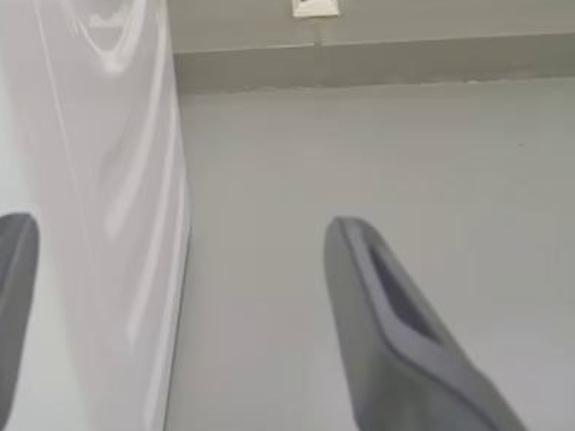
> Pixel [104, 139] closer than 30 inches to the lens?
Yep
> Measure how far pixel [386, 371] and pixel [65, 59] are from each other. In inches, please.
About 11.9 inches
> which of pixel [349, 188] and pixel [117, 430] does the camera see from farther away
Pixel [349, 188]
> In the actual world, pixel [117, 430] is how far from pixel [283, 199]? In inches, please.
About 19.9 inches
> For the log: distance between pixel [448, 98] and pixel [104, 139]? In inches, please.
About 30.4 inches
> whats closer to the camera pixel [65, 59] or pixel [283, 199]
Pixel [65, 59]
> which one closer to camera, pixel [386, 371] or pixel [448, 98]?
Pixel [386, 371]
